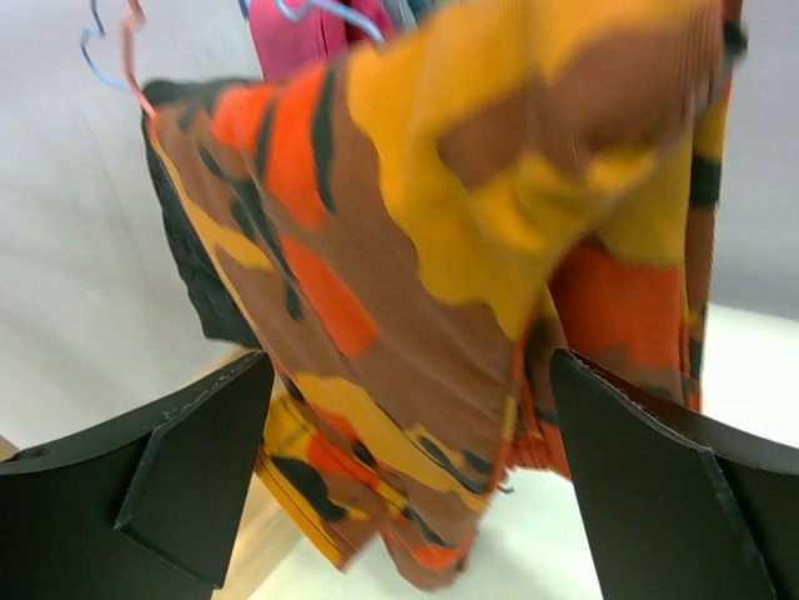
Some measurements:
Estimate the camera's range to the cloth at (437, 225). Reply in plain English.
The cloth at (437, 225) sits 4.7 in from the camera.
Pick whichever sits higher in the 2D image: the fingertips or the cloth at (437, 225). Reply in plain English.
In the 2D image, the cloth at (437, 225) appears higher than the fingertips.
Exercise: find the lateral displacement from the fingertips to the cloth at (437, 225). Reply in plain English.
Lining my fingers up with the cloth at (437, 225) takes a sideways move of 0.3 in to the right.
